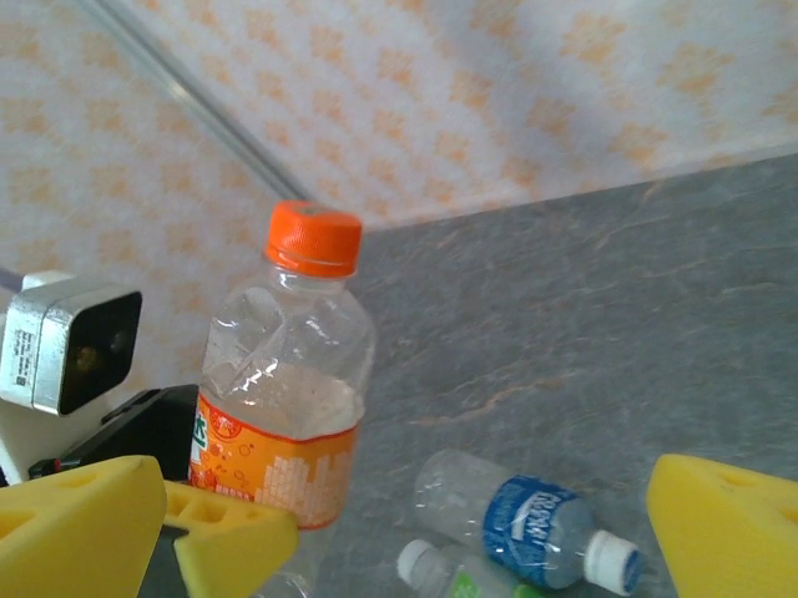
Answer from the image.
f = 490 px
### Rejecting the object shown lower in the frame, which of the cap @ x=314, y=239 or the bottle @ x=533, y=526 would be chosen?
the cap

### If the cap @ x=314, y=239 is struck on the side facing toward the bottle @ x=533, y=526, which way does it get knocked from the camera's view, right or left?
left

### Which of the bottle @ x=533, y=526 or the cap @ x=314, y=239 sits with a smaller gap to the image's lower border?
the bottle

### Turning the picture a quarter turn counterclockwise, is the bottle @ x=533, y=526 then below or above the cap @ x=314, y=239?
above

